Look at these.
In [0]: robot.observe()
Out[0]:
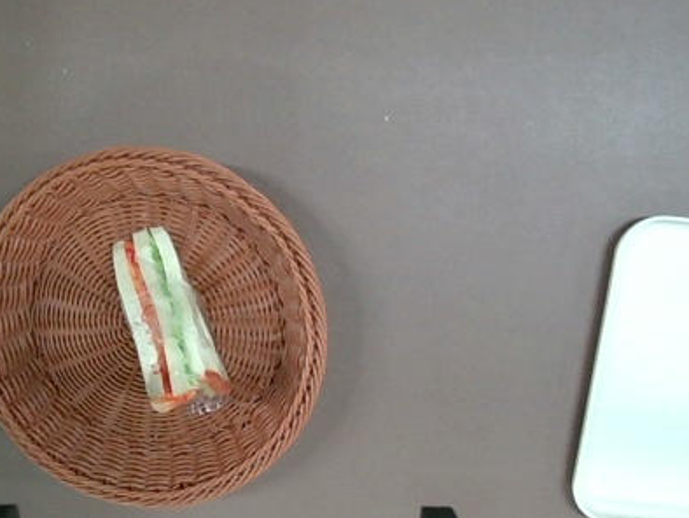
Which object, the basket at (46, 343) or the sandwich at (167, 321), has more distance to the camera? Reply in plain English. Looking at the basket at (46, 343) and the sandwich at (167, 321), the one further back is the basket.
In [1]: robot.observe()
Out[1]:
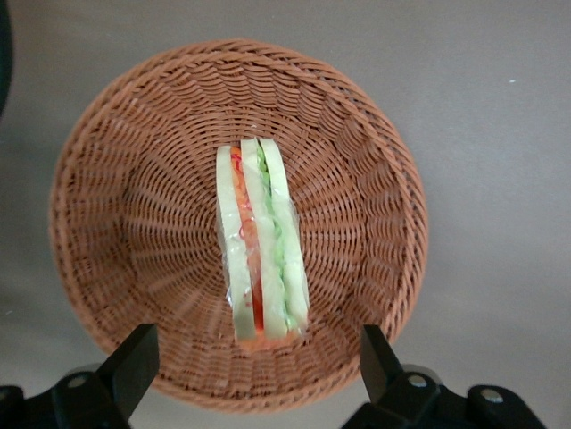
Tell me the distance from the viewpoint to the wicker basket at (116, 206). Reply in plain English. The wicker basket at (116, 206) sits 30.7 cm from the camera.
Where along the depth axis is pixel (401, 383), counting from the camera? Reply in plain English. The estimated depth of pixel (401, 383) from the camera is 10.3 cm.
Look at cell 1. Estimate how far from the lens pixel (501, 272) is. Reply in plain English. The camera sees pixel (501, 272) at a depth of 30.9 cm.
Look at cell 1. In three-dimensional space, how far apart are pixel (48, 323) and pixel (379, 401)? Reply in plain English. The straight-line distance between pixel (48, 323) and pixel (379, 401) is 37.9 cm.
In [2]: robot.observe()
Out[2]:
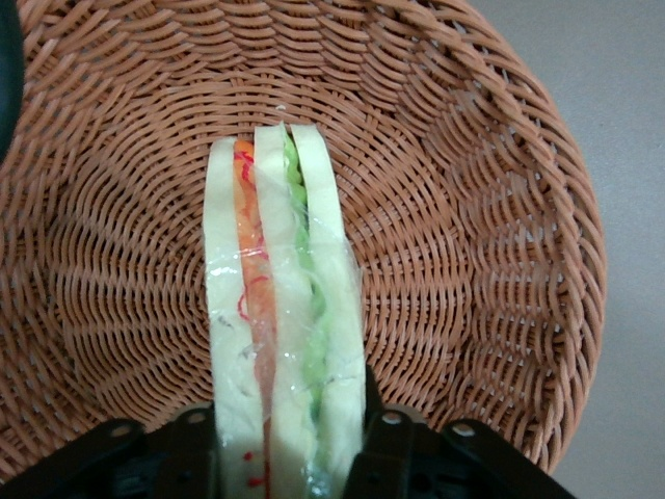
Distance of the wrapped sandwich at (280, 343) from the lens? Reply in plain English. The camera is separated from the wrapped sandwich at (280, 343) by 12.1 cm.
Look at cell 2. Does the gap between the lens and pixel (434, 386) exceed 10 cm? yep
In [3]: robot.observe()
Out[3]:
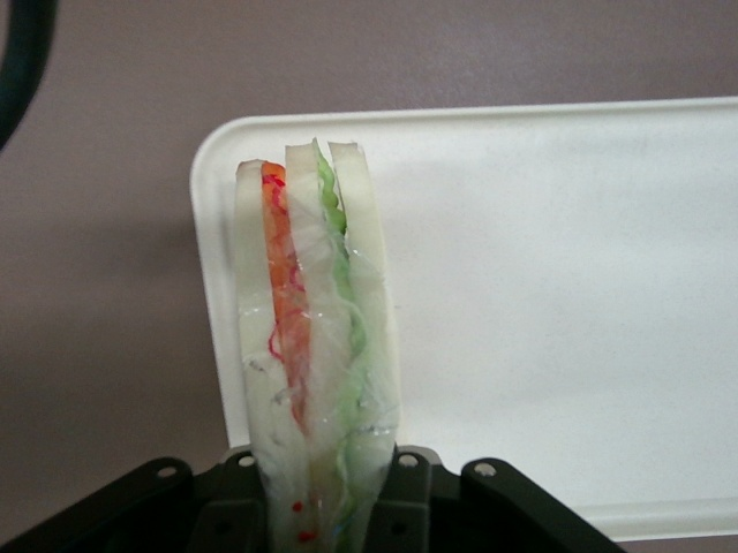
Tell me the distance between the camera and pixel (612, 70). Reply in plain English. The depth at pixel (612, 70) is 22.2 cm.
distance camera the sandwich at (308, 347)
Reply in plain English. The sandwich at (308, 347) has a depth from the camera of 11.2 cm.
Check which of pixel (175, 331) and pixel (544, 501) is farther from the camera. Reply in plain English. Of pixel (175, 331) and pixel (544, 501), the one with the larger depth is pixel (175, 331).
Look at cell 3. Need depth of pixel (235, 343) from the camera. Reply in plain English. The estimated depth of pixel (235, 343) from the camera is 25.1 cm.
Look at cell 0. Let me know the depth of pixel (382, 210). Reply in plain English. From where the picture was taken, pixel (382, 210) is about 56.8 cm away.
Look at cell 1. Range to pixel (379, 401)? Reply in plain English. The range from the camera to pixel (379, 401) is 9.3 cm.
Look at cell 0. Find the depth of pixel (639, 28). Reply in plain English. Measured from the camera, pixel (639, 28) is 55.5 cm away.
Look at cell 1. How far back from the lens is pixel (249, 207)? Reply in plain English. Pixel (249, 207) has a depth from the camera of 23.3 cm.
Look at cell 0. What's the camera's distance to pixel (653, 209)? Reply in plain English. The camera sees pixel (653, 209) at a depth of 57.2 cm.
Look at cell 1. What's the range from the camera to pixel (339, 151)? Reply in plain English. Relative to the camera, pixel (339, 151) sits at a depth of 28.6 cm.
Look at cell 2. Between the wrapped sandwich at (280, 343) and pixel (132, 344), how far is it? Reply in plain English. The distance separating pixel (132, 344) and the wrapped sandwich at (280, 343) is roughly 12.9 cm.
